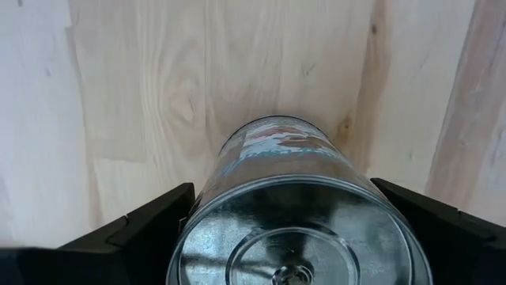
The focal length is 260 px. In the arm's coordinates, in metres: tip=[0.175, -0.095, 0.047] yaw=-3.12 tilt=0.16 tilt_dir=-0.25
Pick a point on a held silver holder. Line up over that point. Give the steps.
Held silver holder: at (296, 238)
Going straight down, the gripper lands at: (278, 190)
Offset right in the image ≈ 0.007 m
Offset up in the image ≈ 0.007 m (as if seen from straight overhead; perspective puts the point's pixel below the landing spot)
Image right, in the arm's axes = (cos(yaw), sin(yaw)) = (cos(-3.12), sin(-3.12)) = (-1.000, -0.022)
Image up, in the arm's axes = (-sin(yaw), cos(yaw)) = (0.022, -1.000)
Move = offset right × image right + offset up × image up = 0.007 × (-1.000, -0.022) + 0.007 × (0.022, -1.000) = (-0.007, -0.007) m
New position = tip + move = (0.175, -0.095) + (-0.007, -0.007) = (0.168, -0.102) m
Distance to move = √((-0.007)² + (-0.007)²) = 0.010 m
Already lined up (within 0.02 m)? 0.010 < 0.02, so yes
